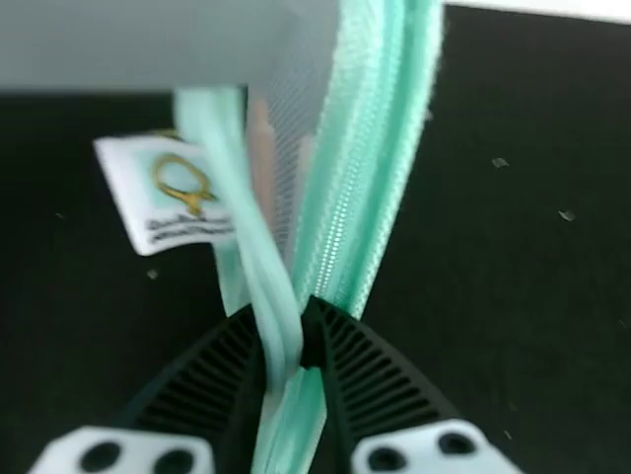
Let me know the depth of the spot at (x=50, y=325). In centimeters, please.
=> 29.2cm
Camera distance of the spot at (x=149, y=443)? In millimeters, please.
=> 75mm
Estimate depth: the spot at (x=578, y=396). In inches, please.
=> 9.1in
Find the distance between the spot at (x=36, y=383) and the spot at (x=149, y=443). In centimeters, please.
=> 25.2cm
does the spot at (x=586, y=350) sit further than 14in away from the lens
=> No
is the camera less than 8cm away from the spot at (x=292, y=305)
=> No
